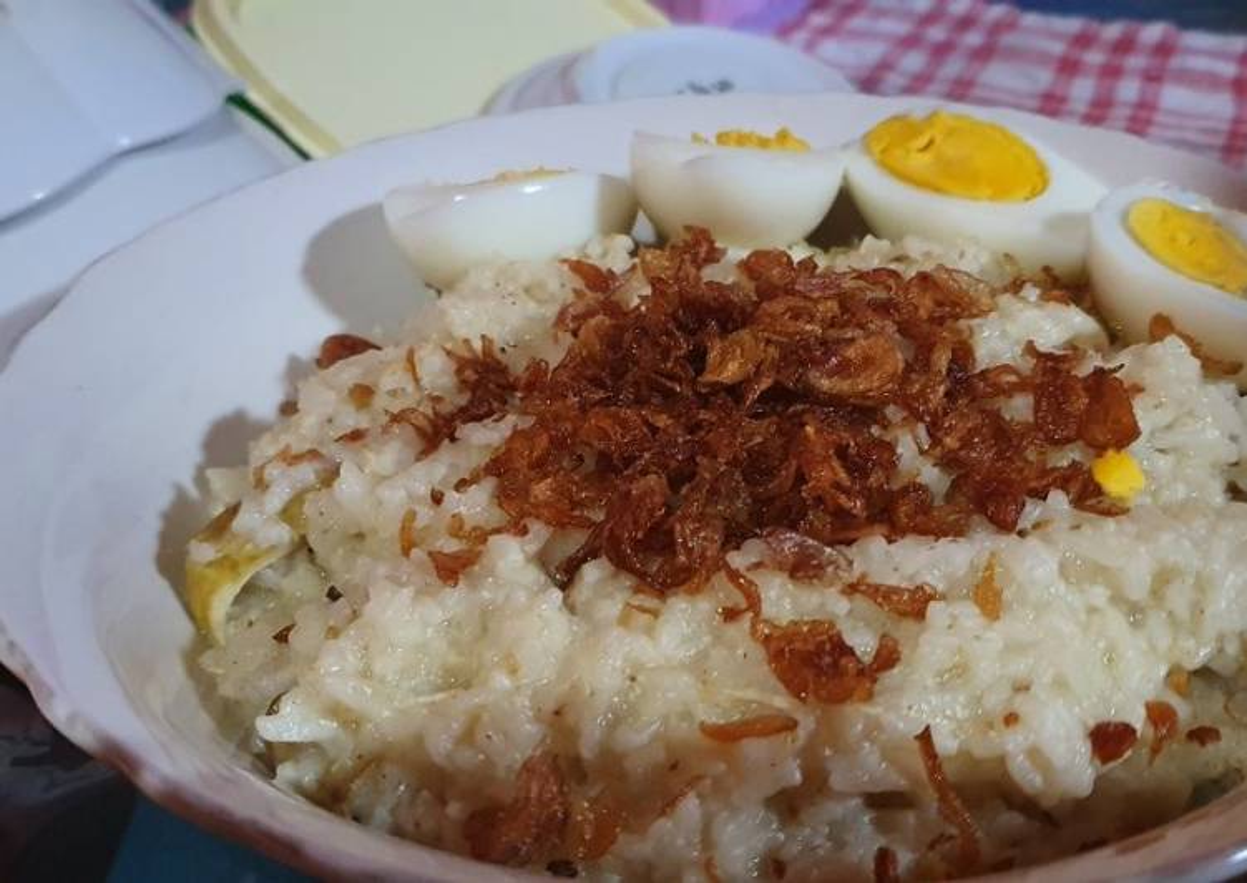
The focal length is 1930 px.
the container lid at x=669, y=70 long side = 98 mm
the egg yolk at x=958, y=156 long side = 38 mm
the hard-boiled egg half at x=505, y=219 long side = 48 mm
